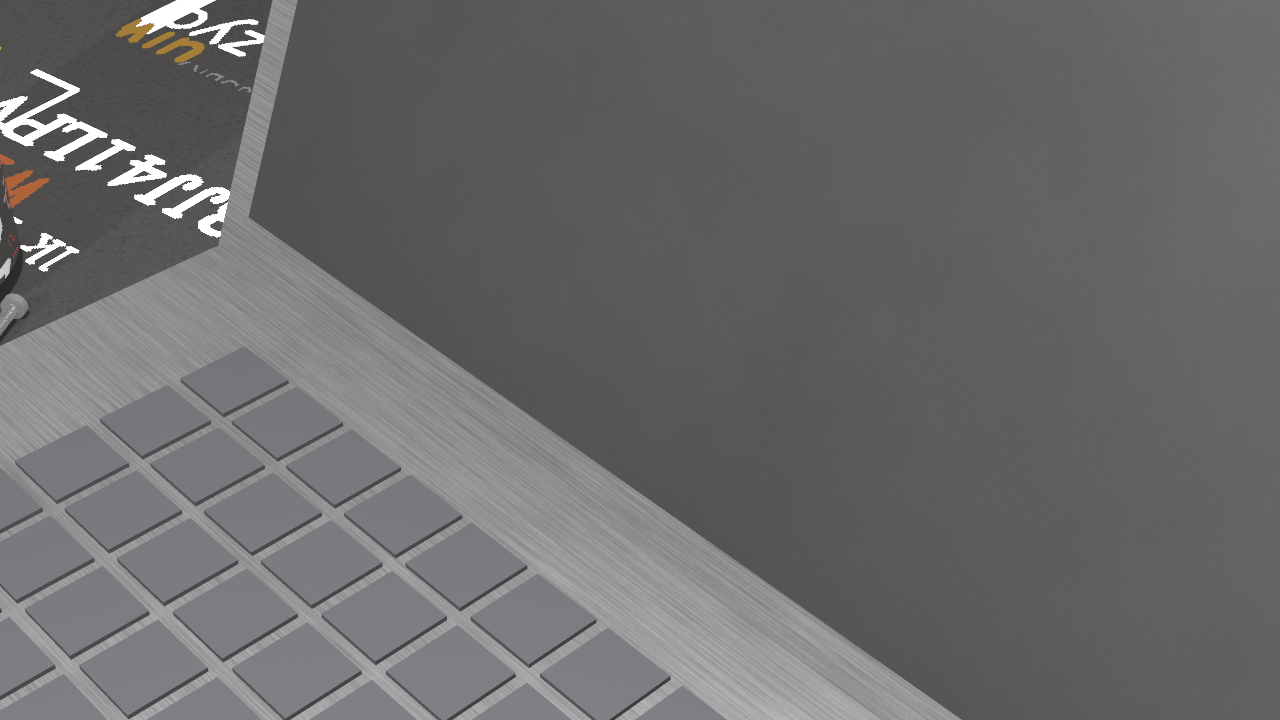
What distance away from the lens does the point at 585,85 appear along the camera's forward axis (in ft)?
1.171

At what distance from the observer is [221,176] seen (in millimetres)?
482

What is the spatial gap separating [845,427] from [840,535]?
1.9 cm

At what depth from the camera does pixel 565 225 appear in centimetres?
36.3

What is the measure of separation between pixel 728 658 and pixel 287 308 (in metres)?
0.140

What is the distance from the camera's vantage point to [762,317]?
0.333m

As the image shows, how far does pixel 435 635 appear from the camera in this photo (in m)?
0.339

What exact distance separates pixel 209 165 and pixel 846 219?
0.730 feet

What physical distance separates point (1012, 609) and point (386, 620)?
11.1 cm

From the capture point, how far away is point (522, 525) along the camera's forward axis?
362mm

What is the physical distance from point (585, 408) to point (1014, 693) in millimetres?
102

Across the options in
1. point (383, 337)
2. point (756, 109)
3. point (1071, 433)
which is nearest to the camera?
point (1071, 433)

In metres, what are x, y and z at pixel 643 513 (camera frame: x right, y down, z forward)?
(0.001, 0.029, 0.357)

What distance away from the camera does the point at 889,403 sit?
12.46 inches

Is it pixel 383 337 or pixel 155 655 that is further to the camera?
pixel 383 337

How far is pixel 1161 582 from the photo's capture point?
0.938 ft

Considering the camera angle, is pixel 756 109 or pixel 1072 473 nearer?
pixel 1072 473

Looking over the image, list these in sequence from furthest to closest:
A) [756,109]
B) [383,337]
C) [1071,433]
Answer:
[383,337]
[756,109]
[1071,433]

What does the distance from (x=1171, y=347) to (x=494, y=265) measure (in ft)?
0.475

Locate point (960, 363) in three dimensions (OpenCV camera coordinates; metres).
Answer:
(0.052, 0.001, 0.307)

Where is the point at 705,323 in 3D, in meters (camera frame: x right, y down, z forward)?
(0.012, -0.007, 0.342)

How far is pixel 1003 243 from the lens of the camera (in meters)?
0.299
